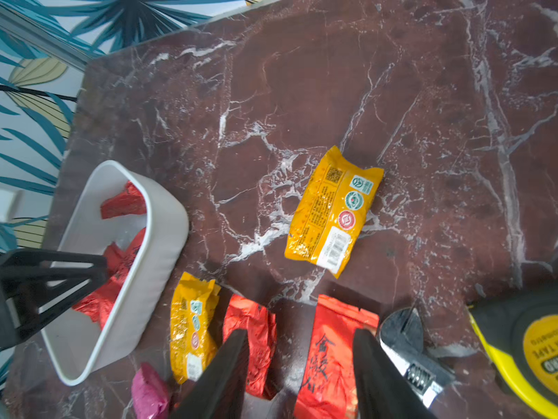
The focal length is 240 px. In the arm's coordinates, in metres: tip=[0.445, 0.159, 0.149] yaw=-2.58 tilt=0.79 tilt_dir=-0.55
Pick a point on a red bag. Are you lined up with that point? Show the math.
Red bag: at (329, 395)
Going straight down, the gripper lands at: (359, 299)
Gap right in the image: about -0.029 m
Gap up in the image: about -0.075 m
Image right, in the arm's axes = (cos(yaw), sin(yaw)) = (cos(-2.58), sin(-2.58)) = (-0.846, -0.533)
Image up, in the arm's axes = (-sin(yaw), cos(yaw)) = (0.533, -0.846)
Move = gap right * image right + gap up * image up = -0.029 * (-0.846, -0.533) + (-0.075) * (0.533, -0.846) = (-0.015, 0.079) m
Goal = tip + move = (0.445, 0.159) + (-0.015, 0.079) = (0.430, 0.238) m
Length of the move = sqrt((-0.015)^2 + 0.079^2) = 0.080 m
Lined up (within 0.02 m)? 0.080 >= 0.02, so no
